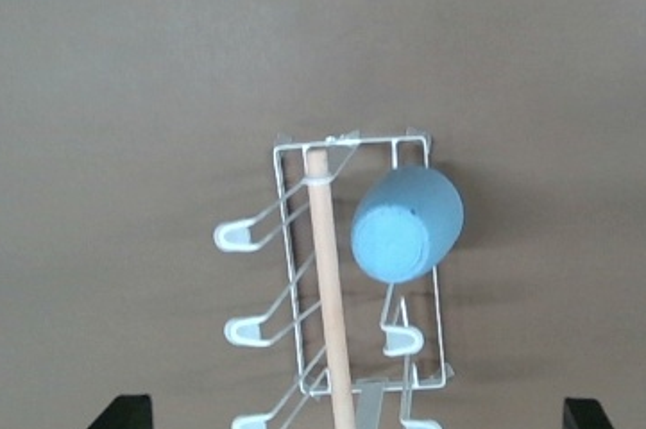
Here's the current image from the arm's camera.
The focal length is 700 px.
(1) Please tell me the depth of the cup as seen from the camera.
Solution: 448 mm
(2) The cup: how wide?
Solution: 67 mm
